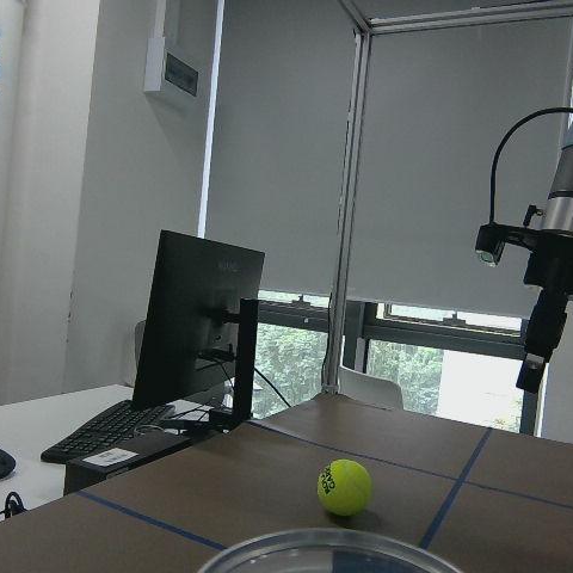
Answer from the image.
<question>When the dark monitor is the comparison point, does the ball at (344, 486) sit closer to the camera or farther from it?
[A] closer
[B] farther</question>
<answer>A</answer>
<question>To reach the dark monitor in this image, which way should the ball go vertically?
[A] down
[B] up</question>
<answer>B</answer>
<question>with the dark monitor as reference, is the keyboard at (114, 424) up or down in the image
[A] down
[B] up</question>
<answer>A</answer>
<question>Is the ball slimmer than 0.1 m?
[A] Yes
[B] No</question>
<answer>A</answer>
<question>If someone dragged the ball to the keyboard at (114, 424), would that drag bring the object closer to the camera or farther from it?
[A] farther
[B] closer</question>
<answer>A</answer>
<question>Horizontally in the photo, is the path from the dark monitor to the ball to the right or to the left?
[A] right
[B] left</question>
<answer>A</answer>
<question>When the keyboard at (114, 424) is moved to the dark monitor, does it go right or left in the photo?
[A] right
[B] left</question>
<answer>A</answer>
